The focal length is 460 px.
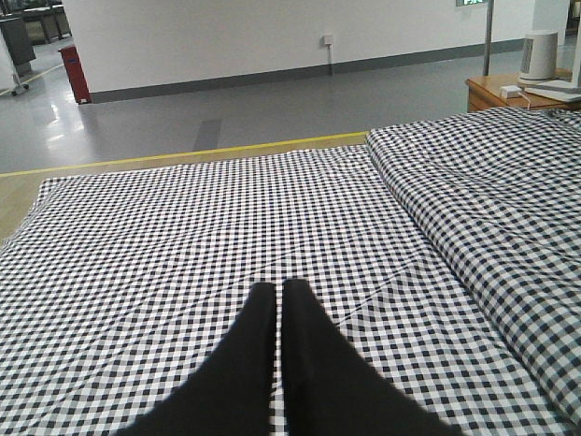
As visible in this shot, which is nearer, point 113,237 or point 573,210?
point 573,210

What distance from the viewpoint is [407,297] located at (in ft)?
2.635

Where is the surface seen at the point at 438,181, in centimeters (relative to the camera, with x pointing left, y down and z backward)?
(-32.8, -8.2, -103.6)

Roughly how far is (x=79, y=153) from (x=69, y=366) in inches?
119.57

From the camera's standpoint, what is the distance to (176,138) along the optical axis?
3431 mm

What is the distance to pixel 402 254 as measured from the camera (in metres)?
0.914

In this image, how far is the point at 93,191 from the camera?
1.419 m

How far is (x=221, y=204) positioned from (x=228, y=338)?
114.4 cm

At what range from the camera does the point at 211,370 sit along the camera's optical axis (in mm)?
79

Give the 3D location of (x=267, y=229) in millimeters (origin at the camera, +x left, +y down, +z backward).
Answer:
(53, 27, -1070)

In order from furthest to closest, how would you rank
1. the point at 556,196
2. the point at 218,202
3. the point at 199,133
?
the point at 199,133 > the point at 218,202 > the point at 556,196

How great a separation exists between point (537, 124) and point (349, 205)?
0.530 meters

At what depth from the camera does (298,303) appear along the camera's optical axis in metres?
0.103

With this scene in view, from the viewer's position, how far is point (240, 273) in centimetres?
93.1

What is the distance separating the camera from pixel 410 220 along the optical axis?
1016mm

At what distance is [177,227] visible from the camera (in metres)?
1.137

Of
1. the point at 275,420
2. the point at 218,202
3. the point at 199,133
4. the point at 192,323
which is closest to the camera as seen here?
the point at 275,420

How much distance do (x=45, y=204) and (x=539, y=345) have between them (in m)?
1.305

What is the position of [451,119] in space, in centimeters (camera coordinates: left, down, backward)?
(-46.1, -28.3, -133.1)

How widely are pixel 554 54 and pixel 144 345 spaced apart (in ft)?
5.833

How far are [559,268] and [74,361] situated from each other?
77.1cm

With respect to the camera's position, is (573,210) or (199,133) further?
(199,133)

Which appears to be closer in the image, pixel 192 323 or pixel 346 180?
pixel 192 323
